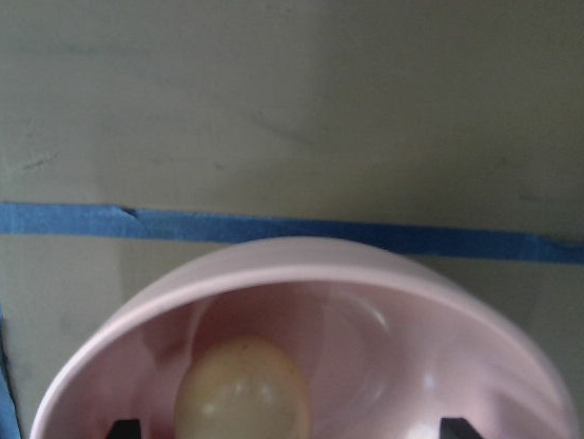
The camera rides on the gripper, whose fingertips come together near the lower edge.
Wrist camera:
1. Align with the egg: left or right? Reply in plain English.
left
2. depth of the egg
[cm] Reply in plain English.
14.0 cm or so.
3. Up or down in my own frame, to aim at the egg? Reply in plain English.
Head up to aim at the egg.
